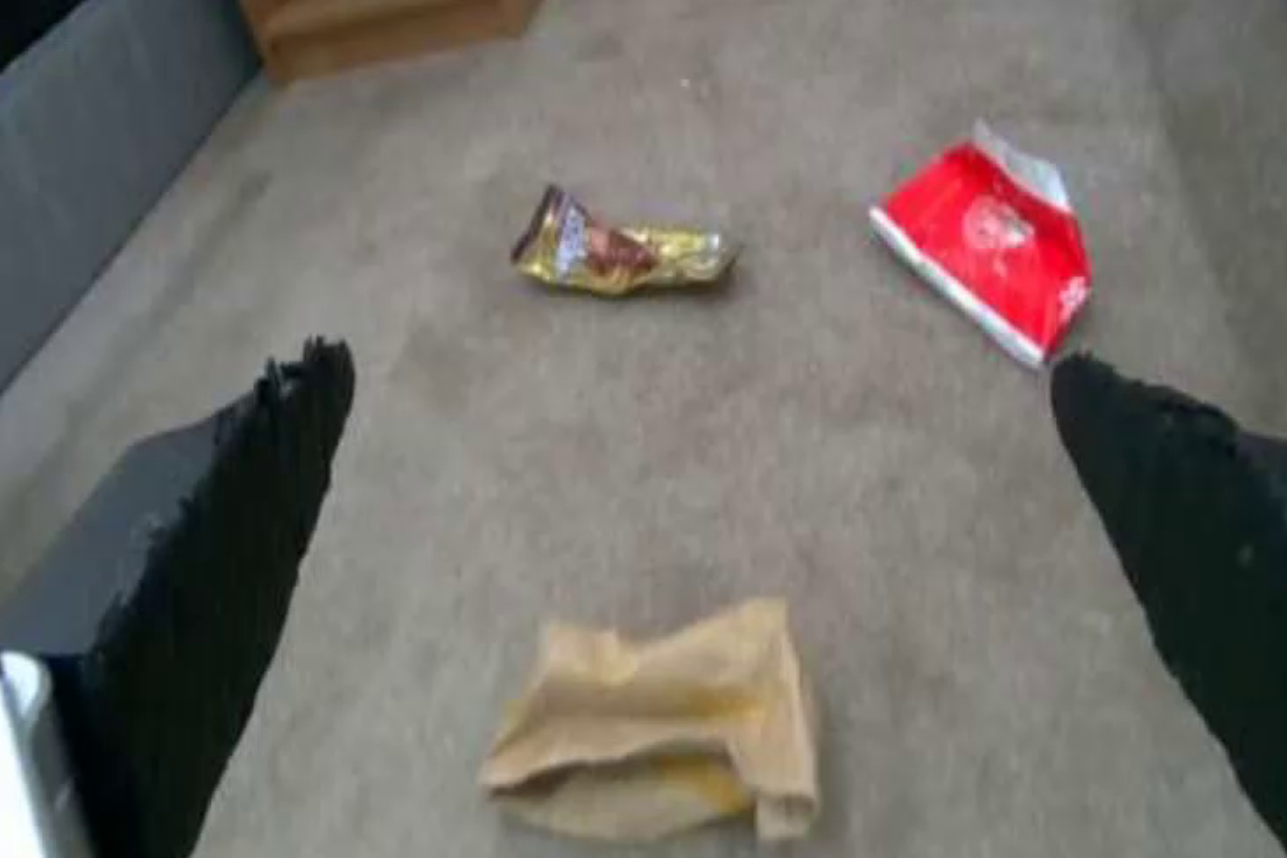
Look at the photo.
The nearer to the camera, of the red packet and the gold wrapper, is the red packet.
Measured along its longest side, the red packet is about 15 centimeters.
